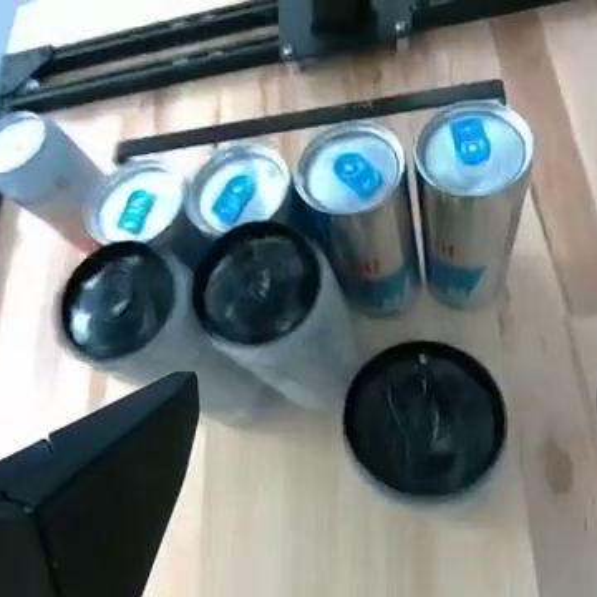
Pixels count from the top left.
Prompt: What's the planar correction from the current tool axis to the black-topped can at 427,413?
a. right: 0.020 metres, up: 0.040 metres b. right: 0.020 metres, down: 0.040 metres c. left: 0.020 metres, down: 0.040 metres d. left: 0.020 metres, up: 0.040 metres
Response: b

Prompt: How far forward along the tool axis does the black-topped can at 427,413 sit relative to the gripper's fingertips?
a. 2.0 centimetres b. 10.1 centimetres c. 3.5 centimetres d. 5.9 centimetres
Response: d

